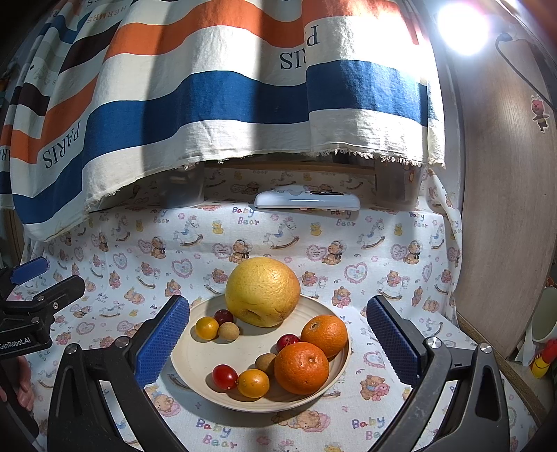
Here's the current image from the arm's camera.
Quick check: width of the large yellow grapefruit? No need to be exact.
=> Looks like 3 in.
ok so the white remote and the cream plate, which one is further away from the camera in this shot
=> The white remote is more distant.
